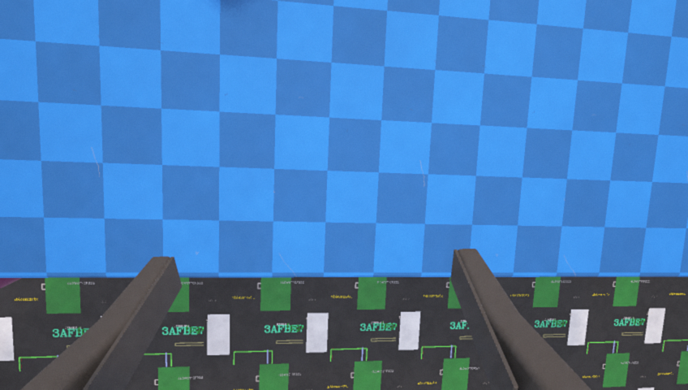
sensor-to-point at x=508, y=270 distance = 34.6 cm
distance from the point at x=508, y=270 to the point at x=254, y=294 = 78.9 cm
the point at x=233, y=226 distance from the point at x=341, y=11 = 18.6 cm
deeper of the point at x=297, y=266 and the point at x=254, y=294 = the point at x=254, y=294
